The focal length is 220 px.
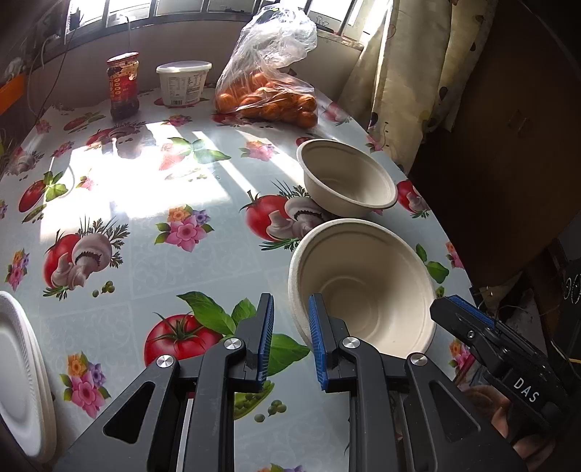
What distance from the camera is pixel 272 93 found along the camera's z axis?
0.345 m

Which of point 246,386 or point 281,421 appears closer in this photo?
point 246,386

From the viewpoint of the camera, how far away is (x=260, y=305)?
4.36 inches

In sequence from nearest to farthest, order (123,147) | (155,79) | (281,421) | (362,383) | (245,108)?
(362,383), (281,421), (123,147), (245,108), (155,79)

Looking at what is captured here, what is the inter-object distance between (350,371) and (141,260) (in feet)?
0.631

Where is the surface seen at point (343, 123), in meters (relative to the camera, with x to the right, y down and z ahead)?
(0.117, -0.260, 0.421)

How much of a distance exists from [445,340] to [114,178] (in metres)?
0.463

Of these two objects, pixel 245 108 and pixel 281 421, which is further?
pixel 245 108

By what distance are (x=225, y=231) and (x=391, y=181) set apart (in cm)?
21.2

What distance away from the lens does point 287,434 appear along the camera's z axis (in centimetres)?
12.4

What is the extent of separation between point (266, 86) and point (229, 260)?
0.352m

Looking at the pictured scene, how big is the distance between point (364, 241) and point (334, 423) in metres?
0.160

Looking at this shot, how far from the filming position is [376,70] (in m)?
0.483

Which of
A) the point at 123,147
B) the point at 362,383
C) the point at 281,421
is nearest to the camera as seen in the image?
the point at 362,383

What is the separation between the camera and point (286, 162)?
0.308 metres

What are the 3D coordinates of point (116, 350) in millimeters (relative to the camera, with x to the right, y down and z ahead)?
(-138, 85, 124)

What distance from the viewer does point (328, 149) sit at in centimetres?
28.3

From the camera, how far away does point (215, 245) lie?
20.4cm

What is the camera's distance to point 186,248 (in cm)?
19.4

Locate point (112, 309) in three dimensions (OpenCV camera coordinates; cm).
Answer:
(-15.1, 5.6, 14.0)

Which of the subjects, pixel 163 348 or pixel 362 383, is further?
pixel 163 348

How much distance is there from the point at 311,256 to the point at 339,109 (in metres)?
0.417

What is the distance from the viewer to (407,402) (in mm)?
52
